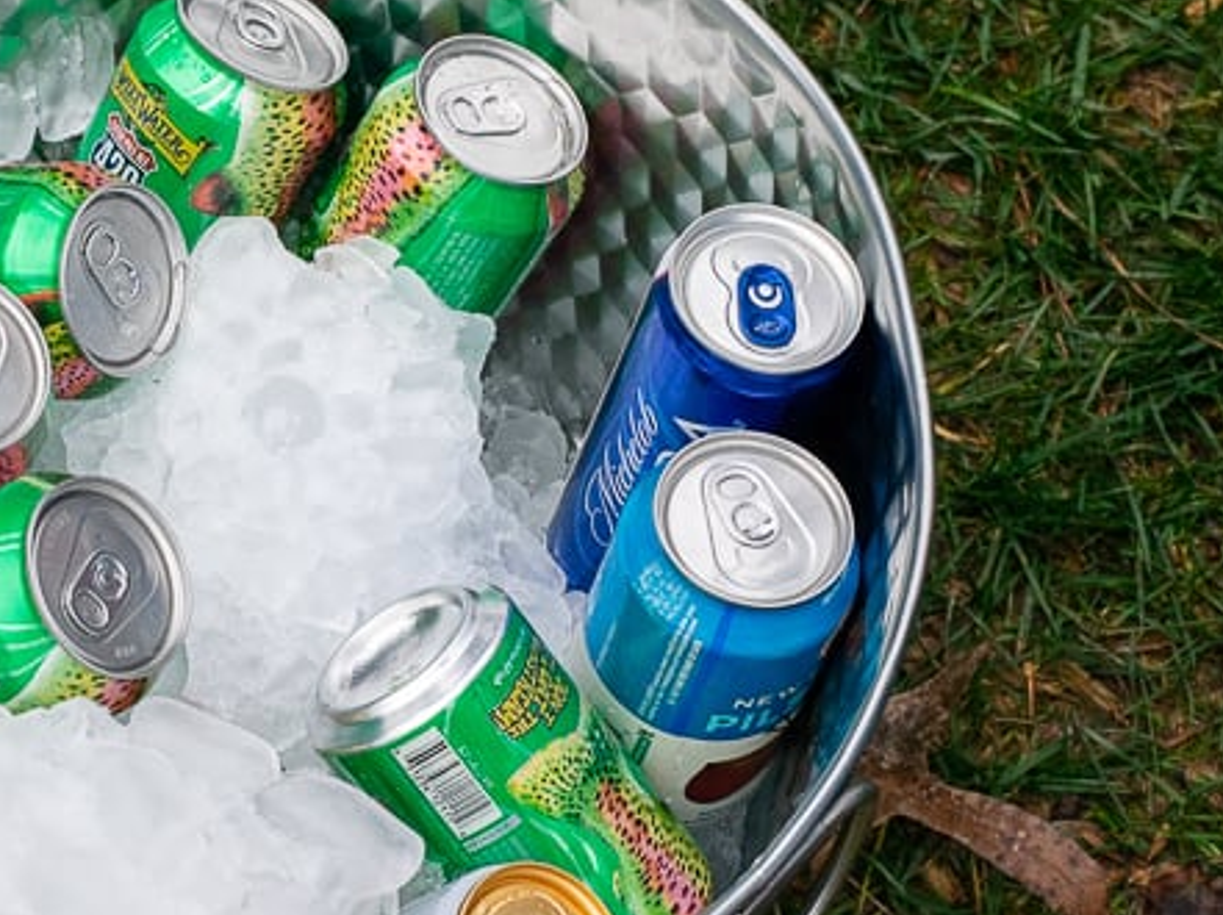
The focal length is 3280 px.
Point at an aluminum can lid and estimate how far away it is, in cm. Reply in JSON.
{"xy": [106, 578], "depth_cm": 86.6}
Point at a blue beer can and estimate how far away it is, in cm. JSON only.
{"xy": [719, 622], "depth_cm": 84.9}
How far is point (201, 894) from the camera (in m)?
0.832
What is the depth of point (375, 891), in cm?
85.3
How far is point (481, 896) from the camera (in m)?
0.847
